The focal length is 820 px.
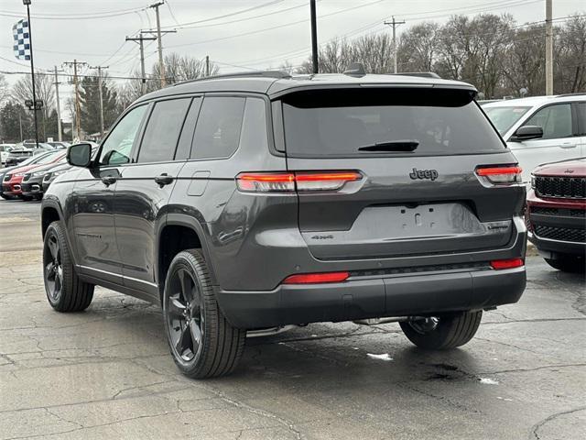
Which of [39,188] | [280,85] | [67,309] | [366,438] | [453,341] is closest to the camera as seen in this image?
[366,438]

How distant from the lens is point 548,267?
950 cm

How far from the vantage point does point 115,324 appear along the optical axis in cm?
699

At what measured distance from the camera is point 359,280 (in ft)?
14.7

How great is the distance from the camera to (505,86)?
247 ft

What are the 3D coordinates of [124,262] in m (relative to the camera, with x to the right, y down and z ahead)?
(-1.26, 0.32, 6.16)

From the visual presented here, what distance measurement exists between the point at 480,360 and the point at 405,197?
1548 millimetres

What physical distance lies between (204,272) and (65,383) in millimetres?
1164

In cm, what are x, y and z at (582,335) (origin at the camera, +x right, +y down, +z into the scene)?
(217, 87, 618)

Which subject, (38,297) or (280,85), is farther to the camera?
(38,297)

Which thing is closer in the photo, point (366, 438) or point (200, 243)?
point (366, 438)

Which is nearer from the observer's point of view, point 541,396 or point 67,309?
point 541,396

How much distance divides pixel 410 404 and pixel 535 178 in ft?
15.6

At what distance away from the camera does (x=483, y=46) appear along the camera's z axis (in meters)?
76.7

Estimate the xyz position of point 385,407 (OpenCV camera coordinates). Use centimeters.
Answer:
(50, 102, 450)

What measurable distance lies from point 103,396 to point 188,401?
541 mm

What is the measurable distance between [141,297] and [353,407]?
2.14 meters

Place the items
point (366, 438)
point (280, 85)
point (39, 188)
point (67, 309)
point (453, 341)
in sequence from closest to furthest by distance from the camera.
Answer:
point (366, 438)
point (280, 85)
point (453, 341)
point (67, 309)
point (39, 188)

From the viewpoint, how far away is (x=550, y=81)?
97.9 ft

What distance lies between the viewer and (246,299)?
4539 millimetres

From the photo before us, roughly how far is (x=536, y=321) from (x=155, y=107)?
3484 mm

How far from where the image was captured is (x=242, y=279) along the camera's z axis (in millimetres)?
4555

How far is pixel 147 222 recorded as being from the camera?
18.4ft
